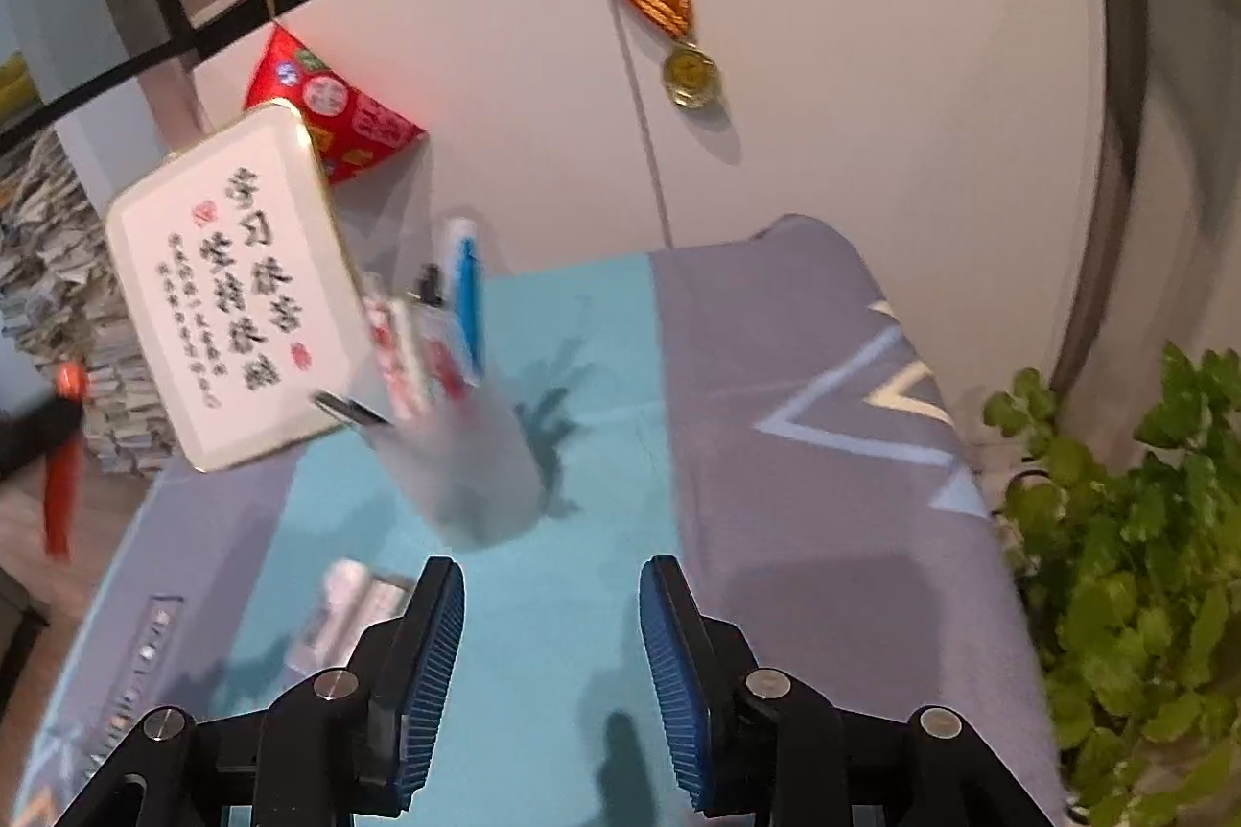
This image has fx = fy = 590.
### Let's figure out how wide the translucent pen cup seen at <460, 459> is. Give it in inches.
About 2.6 inches.

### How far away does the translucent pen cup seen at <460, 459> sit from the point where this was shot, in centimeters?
Close to 25.9 centimeters.

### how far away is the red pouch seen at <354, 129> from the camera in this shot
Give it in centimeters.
About 52.2 centimeters.

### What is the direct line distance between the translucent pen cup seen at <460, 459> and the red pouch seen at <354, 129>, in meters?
Somewhere around 0.437 meters.

